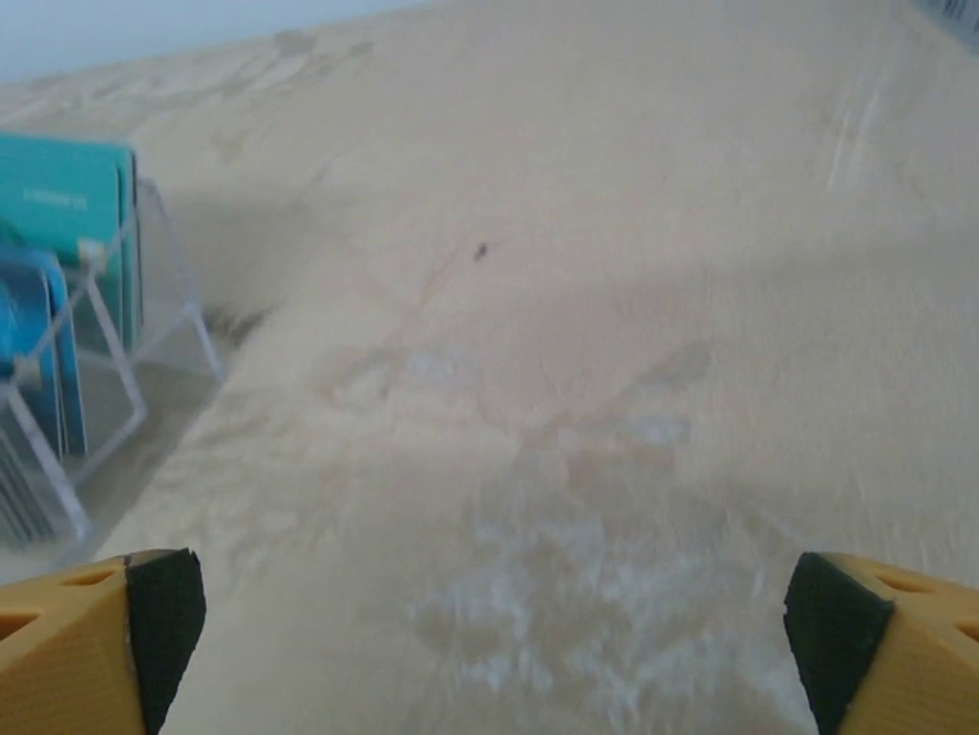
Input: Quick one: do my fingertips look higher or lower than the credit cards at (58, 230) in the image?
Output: lower
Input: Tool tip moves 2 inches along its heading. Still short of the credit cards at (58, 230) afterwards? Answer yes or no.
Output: yes
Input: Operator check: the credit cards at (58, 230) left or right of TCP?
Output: left
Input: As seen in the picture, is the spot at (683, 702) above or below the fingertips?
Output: below
